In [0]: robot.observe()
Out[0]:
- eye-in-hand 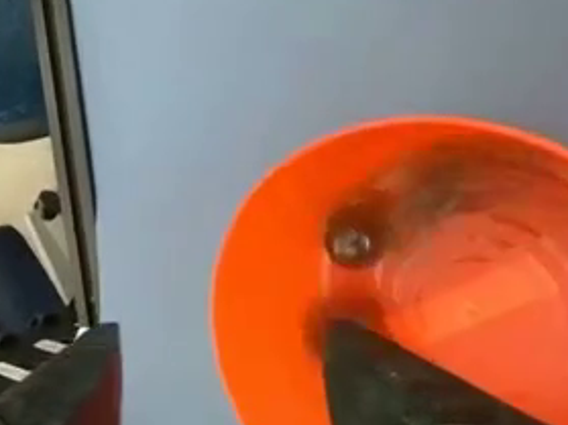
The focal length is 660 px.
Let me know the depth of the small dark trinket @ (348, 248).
198 mm

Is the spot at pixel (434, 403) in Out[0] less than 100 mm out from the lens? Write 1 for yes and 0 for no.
1

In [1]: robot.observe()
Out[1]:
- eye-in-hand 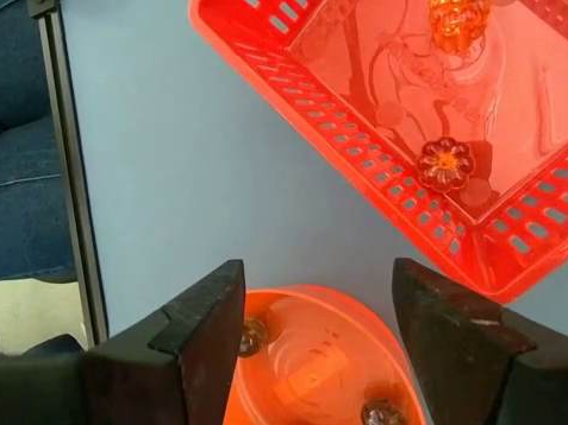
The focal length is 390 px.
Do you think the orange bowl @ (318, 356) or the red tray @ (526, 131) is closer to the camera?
the red tray

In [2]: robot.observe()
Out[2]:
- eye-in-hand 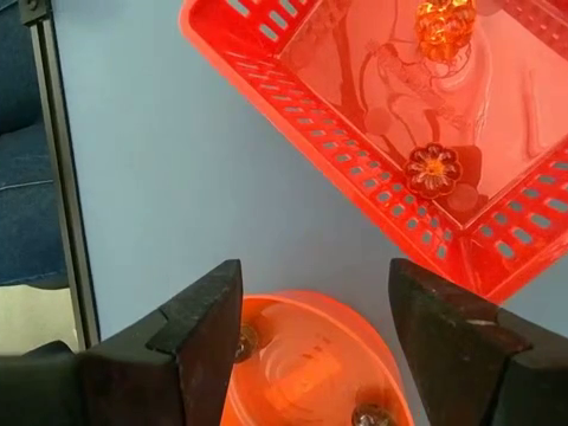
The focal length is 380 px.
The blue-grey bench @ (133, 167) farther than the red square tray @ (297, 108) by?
79 mm

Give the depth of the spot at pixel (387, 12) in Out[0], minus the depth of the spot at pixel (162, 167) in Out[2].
-40 mm

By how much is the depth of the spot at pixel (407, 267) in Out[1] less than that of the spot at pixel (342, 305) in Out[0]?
110 mm

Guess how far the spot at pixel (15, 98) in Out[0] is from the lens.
501 mm

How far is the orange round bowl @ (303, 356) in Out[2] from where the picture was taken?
202 mm

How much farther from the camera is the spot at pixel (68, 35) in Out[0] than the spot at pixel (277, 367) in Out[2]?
36 mm

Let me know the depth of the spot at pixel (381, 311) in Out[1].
188 mm

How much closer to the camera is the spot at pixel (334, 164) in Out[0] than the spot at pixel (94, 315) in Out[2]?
89 mm

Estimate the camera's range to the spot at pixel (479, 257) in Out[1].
140 mm

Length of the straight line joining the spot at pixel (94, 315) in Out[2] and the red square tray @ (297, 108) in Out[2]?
203 mm

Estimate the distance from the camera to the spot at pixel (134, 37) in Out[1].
230 mm

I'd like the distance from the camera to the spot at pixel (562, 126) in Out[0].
176 mm

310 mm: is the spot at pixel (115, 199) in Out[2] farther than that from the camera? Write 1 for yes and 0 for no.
0

